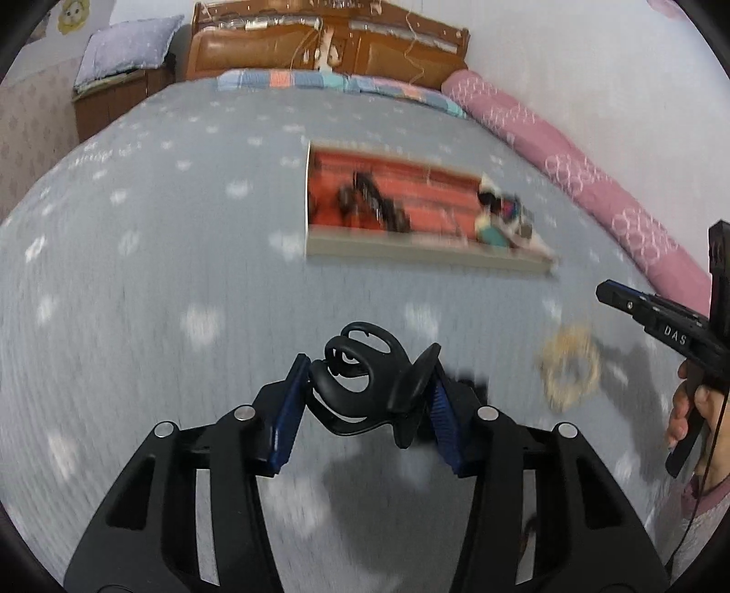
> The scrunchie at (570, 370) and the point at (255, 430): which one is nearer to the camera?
point at (255, 430)
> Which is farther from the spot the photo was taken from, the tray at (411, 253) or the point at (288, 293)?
tray at (411, 253)
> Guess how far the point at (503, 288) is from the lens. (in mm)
306
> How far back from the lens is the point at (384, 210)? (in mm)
285
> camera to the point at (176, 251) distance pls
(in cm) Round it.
24
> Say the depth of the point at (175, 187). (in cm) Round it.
32
